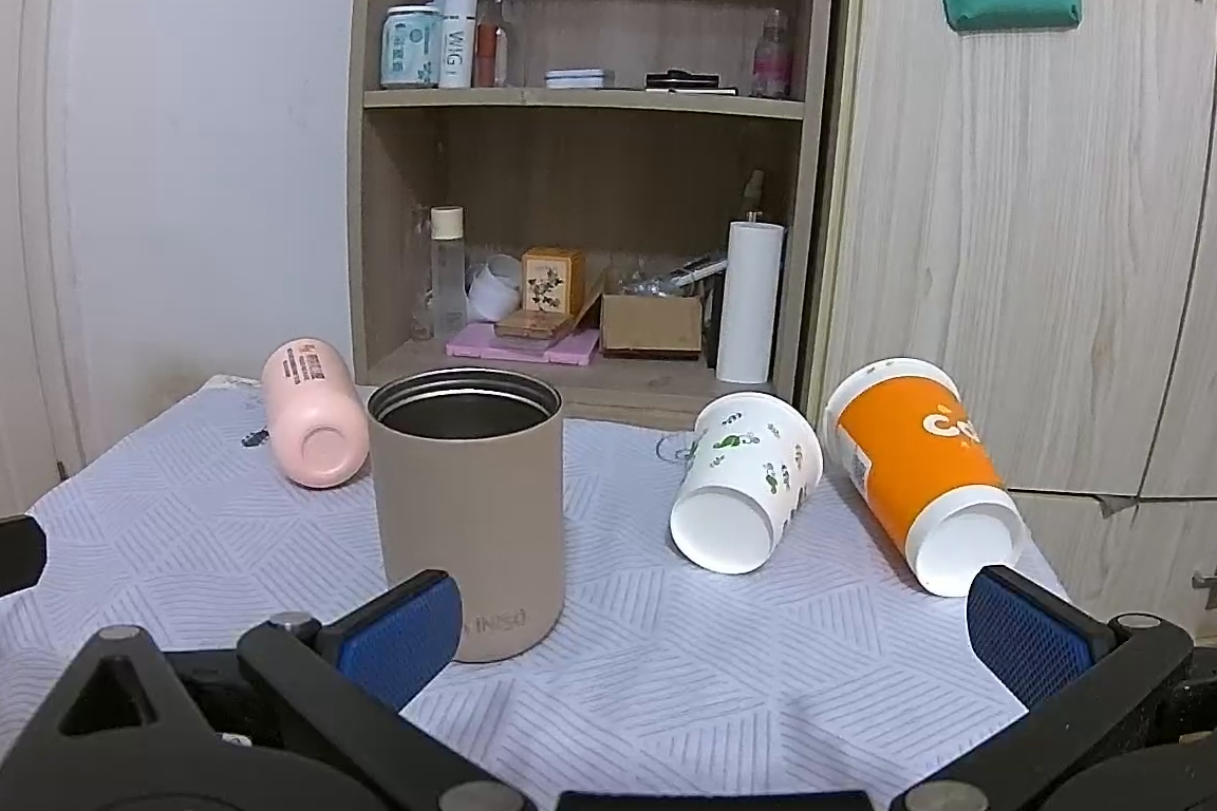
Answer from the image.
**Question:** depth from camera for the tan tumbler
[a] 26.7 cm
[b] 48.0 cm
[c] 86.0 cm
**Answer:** a

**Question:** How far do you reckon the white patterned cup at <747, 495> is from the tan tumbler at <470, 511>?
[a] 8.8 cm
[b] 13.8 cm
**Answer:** b

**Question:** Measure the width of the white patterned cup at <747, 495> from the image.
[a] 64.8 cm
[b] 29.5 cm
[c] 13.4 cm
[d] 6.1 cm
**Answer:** d

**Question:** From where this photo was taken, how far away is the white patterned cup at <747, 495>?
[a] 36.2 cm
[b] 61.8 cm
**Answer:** a

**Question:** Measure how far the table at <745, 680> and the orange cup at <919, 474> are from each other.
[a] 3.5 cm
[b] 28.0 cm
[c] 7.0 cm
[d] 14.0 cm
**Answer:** d

